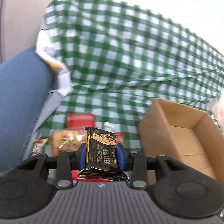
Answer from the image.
how much further back is pixel (158, 87) compared to the blue cushion at (2, 106)
In meters, please. Roughly is fine. Just the number. Answer: 0.43
Of pixel (203, 72) and the green checked cloth at (122, 60), is the latter farther from the camera? Answer: no
Identify the one closer to the camera: the red packet at (80, 120) or the open cardboard box at (189, 138). Answer: red packet
depth from camera for pixel (42, 75)
In meters, please. Roughly is fine. Just the number. Answer: 0.34
